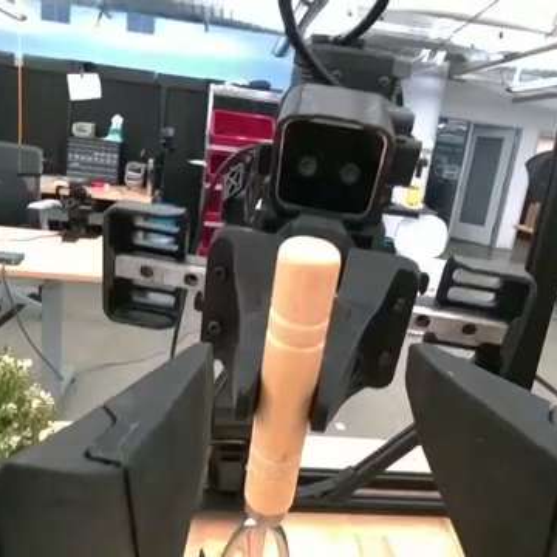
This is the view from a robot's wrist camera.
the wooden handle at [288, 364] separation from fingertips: 2.9 cm
